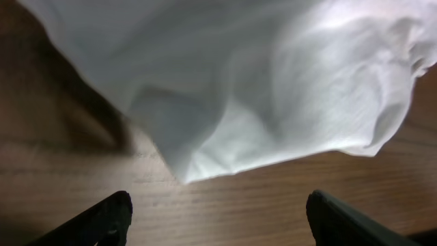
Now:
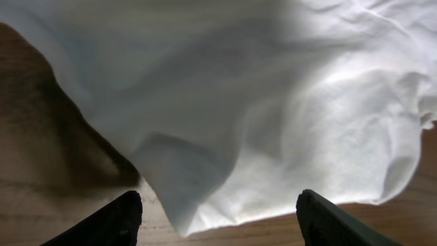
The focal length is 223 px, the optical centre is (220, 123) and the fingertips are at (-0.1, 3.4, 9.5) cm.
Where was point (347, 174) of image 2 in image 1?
[336, 121]
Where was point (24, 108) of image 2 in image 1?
[25, 70]
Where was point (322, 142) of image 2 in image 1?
[310, 91]
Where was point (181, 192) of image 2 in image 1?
[175, 141]
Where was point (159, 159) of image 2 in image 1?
[152, 112]
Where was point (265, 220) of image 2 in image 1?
[260, 169]
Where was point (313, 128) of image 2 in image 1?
[301, 77]
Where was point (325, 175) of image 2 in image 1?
[314, 123]
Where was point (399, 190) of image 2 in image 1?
[391, 135]
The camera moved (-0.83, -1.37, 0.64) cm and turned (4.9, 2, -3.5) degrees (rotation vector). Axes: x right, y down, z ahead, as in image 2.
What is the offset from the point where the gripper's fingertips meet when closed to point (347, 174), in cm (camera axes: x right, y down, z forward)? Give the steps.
In image 1: (336, 121)
Lens distortion: small
Corrected for the turn = (336, 121) rotated by (-4.9, -2, 3.5) degrees = (326, 147)
Shift in y = 147 − 174 = -27 px
Pixels from centre = 147 − 123 = 24 px
Depth = (focal length × move down − pixels from centre × move ahead) ÷ shift = (223 × (-1.37) − 24 × 0.64) ÷ (-27) = (-305.51 − 15.36) ÷ (-27) = -320.87 ÷ (-27) = 11.9 cm
Right of the camera = (x − centre x) × depth ÷ focal length = (347 − 220) × 11.9 ÷ 223 = 6.8 cm
Down from the camera = (y − centre y) × depth ÷ focal length = (174 − 123) × 11.9 ÷ 223 = 2.7 cm
From the fingertips = (right, down, depth) − fingertips = (6.8, 2.7, 11.9) − (-0.1, 3.4, 9.5) = (6.9, -0.7, 2.4) cm
Between the fingers? no
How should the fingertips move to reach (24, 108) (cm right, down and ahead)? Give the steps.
In image 1: (25, 70)
Lens distortion: small
Corrected for the turn = (25, 70) rotated by (-4.9, -2, 3.5) degrees = (18, 76)
Shift in y = 76 − 108 = -32 px
Pixels from centre = 76 − 123 = -47 px
Depth = (focal length × move down − pixels from centre × move ahead) ÷ shift = (223 × (-1.37) − (-47) × 0.64) ÷ (-32) = (-305.51 − (-30.08)) ÷ (-32) = -275.43 ÷ (-32) = 8.6 cm
Right of the camera = (x − centre x) × depth ÷ focal length = (24 − 220) × 8.6 ÷ 223 = -7.6 cm
Down from the camera = (y − centre y) × depth ÷ focal length = (108 − 123) × 8.6 ÷ 223 = -0.6 cm
From the fingertips = (right, down, depth) − fingertips = (-7.6, -0.6, 8.6) − (-0.1, 3.4, 9.5) = (-7.5, -4.0, -0.9) cm
Between the fingers? no
